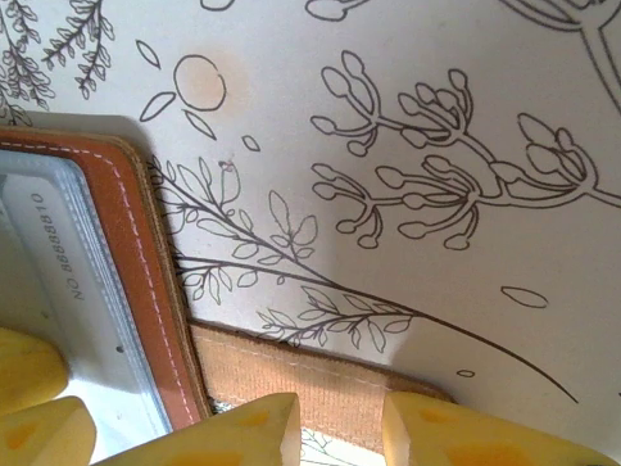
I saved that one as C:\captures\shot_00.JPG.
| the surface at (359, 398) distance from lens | 9.9 centimetres |
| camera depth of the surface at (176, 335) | 10.3 centimetres |
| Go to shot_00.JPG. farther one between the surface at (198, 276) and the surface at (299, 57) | the surface at (198, 276) |
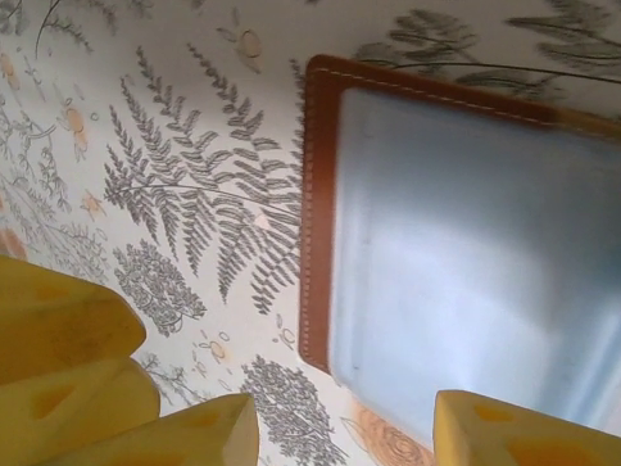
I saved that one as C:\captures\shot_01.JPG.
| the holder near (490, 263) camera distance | 10.9 centimetres |
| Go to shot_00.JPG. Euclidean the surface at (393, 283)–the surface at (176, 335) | 4.7 centimetres |
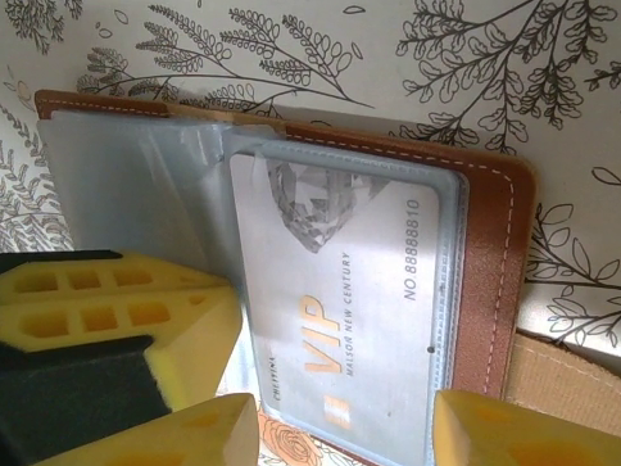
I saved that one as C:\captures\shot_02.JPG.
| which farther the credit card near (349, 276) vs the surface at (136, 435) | the credit card near (349, 276) |
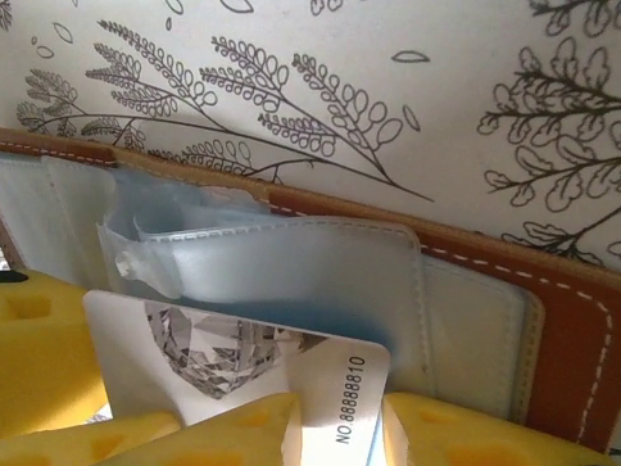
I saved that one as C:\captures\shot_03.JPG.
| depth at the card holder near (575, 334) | 6.4 centimetres |
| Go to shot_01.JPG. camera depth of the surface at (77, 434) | 7.9 centimetres |
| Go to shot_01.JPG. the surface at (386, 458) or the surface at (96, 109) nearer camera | the surface at (386, 458) |
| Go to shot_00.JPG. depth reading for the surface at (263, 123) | 7.6 centimetres |
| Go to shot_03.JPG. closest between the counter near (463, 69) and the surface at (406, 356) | the counter near (463, 69) |
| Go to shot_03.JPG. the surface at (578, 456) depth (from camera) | 6.4 centimetres |
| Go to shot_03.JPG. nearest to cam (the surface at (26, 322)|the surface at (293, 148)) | the surface at (293, 148) |
